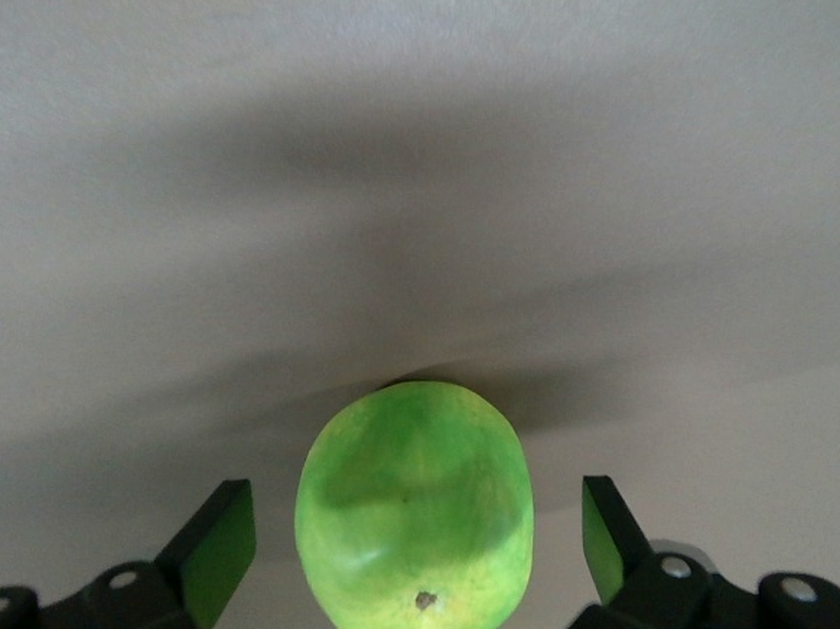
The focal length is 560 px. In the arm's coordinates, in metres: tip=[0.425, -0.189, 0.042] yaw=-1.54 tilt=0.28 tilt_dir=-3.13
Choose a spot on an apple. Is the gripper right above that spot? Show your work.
Apple: pixel (414, 505)
Going straight down, the gripper lands at: (418, 488)
Error right in the image ≈ -0.001 m
Error up in the image ≈ 0.000 m
Image right, in the arm's axes = (cos(yaw), sin(yaw)) = (cos(-1.54), sin(-1.54)) = (0.031, -1.000)
Image up, in the arm's axes = (-sin(yaw), cos(yaw)) = (1.000, 0.031)
Move = error right · image right + error up · image up = -0.001 · (0.031, -1.000) + 0.000 · (1.000, 0.031) = (0.000, 0.001) m
Target = tip + move = (0.425, -0.189) + (0.000, 0.001) = (0.425, -0.188) m
Length of the move = √(0.000² + 0.001²) = 0.001 m
Lined up (within 0.02 m)? 0.001 < 0.02, so yes
